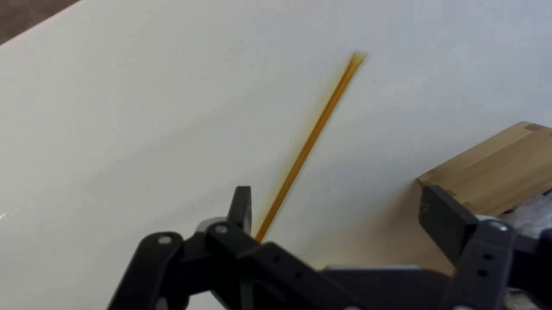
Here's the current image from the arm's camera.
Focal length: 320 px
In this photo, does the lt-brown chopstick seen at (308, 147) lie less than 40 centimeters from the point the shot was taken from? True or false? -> true
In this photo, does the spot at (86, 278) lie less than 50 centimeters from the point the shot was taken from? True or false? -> true
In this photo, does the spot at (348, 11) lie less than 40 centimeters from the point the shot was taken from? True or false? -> true
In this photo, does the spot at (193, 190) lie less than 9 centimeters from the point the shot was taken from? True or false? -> false
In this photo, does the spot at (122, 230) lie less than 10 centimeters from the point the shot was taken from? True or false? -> false
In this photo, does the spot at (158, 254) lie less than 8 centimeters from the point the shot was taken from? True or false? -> false
